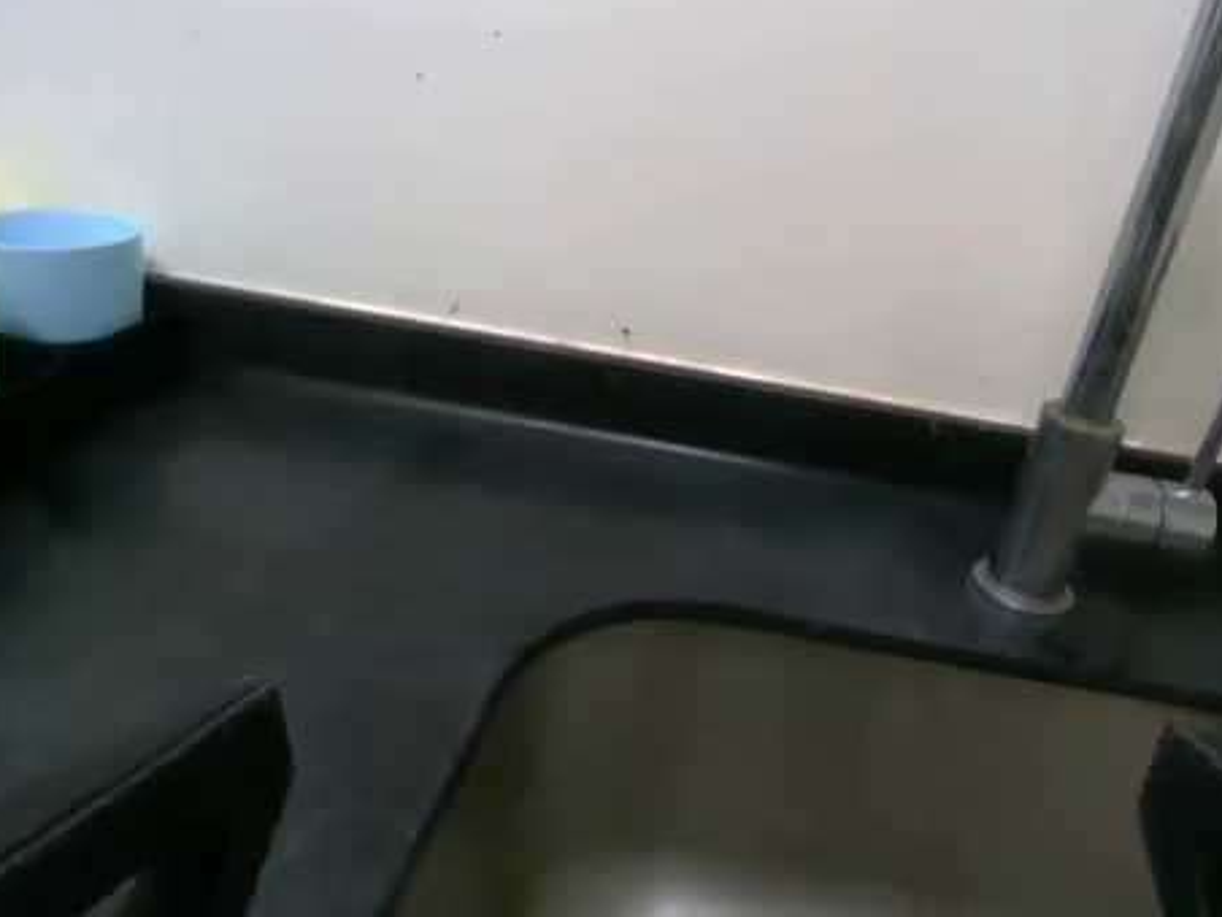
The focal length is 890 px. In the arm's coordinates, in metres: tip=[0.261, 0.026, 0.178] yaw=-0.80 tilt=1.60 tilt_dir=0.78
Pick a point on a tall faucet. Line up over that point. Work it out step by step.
Tall faucet: at (1126, 323)
Where the gripper would land: below the picture
Gap right in the picture ≈ 0.168 m
Gap up in the picture ≈ 0.278 m
Picture right, in the arm's axes = (cos(yaw), sin(yaw)) = (cos(-0.80), sin(-0.80)) = (0.697, -0.717)
Picture up, in the arm's axes = (-sin(yaw), cos(yaw)) = (0.717, 0.697)
Move = gap right × picture right + gap up × picture up = 0.168 × (0.697, -0.717) + 0.278 × (0.717, 0.697) = (0.316, 0.073) m
Target = tip + move = (0.261, 0.026) + (0.316, 0.073) = (0.577, 0.099) m
Distance to move = √(0.316² + 0.073²) = 0.324 m
Lined up already (within 0.02 m)? 0.324 ≥ 0.02, so no
